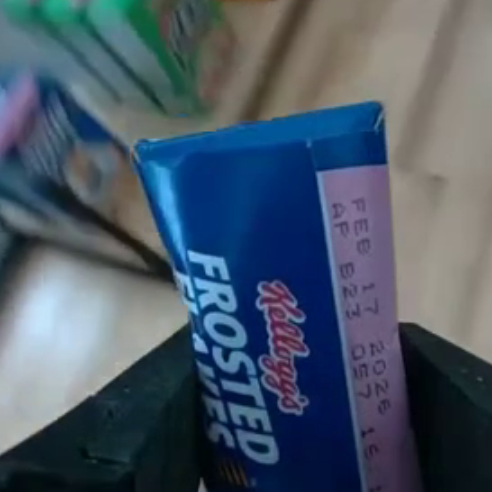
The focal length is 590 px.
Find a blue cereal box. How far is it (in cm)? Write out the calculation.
Position in the image: (267, 191)
Opposite edges: (195, 361), (394, 330)
Size in the image = √((394 - 195)² + (361 - 330)²) = 201 px
Real size ≈ 3.0 cm
Distance = focal length · real size / size in the image = 590 · 3.0 / 201 = 8.8 cm
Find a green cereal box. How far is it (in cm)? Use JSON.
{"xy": [159, 22], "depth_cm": 39.7}
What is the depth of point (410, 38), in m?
0.479
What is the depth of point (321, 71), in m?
0.502
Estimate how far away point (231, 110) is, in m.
0.465
